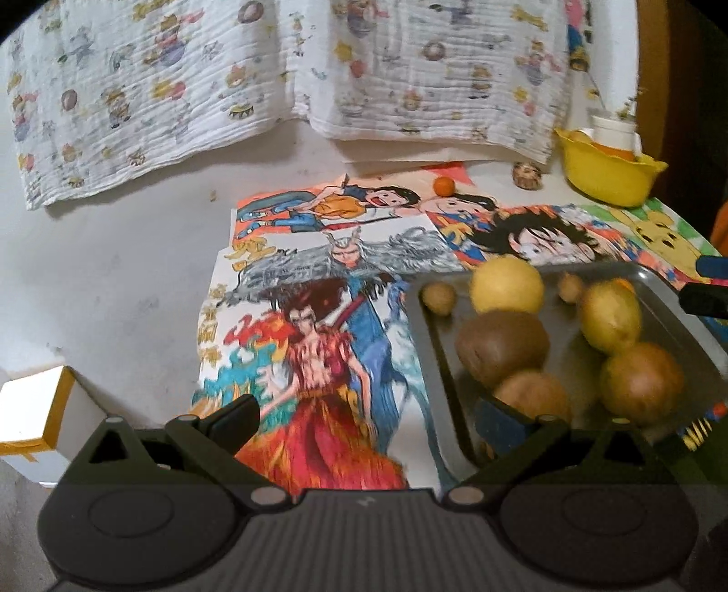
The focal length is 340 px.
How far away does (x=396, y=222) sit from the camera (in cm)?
39.8

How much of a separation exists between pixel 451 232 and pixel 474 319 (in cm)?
19.3

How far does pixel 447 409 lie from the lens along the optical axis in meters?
0.189

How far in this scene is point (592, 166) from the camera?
41.7 cm

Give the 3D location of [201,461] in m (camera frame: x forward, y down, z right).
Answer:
(0.068, 0.035, -0.040)

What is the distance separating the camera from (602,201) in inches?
18.42

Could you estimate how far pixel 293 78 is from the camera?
37.6cm

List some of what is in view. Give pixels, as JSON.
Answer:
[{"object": "metal tray", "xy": [674, 310]}]

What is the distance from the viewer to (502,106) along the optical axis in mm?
441

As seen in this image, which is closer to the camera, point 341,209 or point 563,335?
point 563,335

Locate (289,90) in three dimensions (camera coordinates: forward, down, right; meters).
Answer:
(0.387, -0.315, -0.111)

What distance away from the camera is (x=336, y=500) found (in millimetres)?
57

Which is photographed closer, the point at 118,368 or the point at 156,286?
the point at 156,286

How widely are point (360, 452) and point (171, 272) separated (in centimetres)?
51.1

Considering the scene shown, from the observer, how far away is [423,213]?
408mm

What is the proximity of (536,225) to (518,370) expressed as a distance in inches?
11.06

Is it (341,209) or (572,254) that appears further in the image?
(341,209)

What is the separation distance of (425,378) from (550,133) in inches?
21.41
